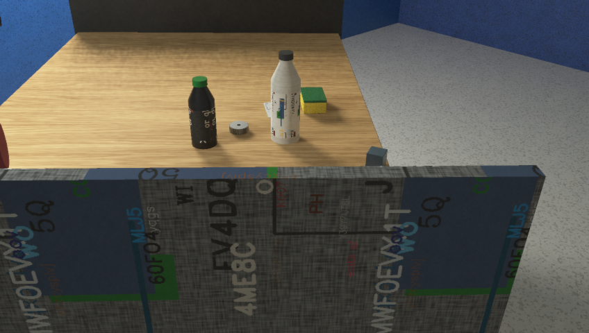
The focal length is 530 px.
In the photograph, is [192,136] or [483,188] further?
[192,136]

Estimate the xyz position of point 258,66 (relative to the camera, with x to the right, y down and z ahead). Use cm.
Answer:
(-10.6, -29.1, 154.8)

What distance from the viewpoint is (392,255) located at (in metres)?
0.523

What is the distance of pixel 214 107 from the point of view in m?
1.090

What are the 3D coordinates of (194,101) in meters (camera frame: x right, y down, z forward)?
(-0.201, -0.130, 1.065)

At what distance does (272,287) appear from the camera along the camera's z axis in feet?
1.764

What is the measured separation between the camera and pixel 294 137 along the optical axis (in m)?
1.140

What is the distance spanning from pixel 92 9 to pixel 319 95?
3.129 ft

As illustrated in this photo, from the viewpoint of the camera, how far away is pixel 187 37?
1.784 meters

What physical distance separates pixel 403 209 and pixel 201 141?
686 mm

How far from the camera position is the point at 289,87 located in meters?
1.075

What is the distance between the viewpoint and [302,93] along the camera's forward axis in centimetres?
129.5

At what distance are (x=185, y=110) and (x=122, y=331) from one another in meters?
0.787

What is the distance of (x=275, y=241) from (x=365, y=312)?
0.136 metres

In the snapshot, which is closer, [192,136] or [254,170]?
[254,170]

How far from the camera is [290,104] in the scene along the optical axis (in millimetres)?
1095

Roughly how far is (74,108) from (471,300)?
1.055m

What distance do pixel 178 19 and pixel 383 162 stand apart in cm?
106.9

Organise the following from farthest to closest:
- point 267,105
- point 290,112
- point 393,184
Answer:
point 267,105
point 290,112
point 393,184

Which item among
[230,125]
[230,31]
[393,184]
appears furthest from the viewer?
[230,31]

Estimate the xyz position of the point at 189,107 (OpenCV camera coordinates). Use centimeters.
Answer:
(-21.4, -12.1, 108.0)

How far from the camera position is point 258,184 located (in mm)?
474
